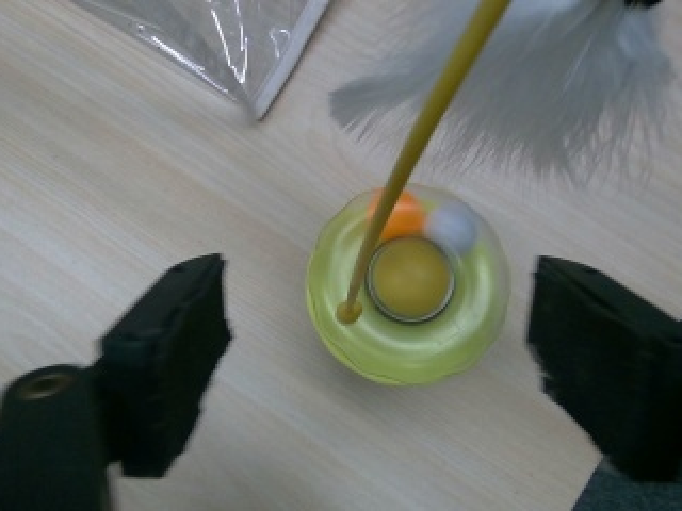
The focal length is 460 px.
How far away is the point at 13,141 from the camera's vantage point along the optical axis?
0.26 meters

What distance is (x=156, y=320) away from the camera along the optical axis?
0.07 meters

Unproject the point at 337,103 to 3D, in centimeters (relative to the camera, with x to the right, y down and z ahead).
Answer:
(-0.2, -8.5, 25.7)

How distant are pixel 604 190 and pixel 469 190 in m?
0.07

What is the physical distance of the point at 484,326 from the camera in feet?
0.62

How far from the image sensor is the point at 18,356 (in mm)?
245

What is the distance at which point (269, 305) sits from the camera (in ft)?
0.81

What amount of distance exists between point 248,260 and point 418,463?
0.14m

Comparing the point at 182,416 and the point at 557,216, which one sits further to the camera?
the point at 557,216

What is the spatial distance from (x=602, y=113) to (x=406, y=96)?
4.29 inches

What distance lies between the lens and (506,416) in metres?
0.24

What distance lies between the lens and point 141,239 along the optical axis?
9.86 inches

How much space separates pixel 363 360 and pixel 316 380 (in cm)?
6.1

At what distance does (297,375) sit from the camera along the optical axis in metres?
0.24

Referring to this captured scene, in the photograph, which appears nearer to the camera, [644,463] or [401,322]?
[644,463]

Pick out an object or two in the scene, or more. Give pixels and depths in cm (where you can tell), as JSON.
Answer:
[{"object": "small white ball", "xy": [455, 226], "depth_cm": 19.3}, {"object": "orange ball", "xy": [401, 216]}, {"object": "thin yellow stick", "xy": [425, 133]}]

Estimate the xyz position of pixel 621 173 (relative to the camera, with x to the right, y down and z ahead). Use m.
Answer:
(0.153, -0.045, 0.253)

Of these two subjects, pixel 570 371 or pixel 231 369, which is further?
pixel 231 369
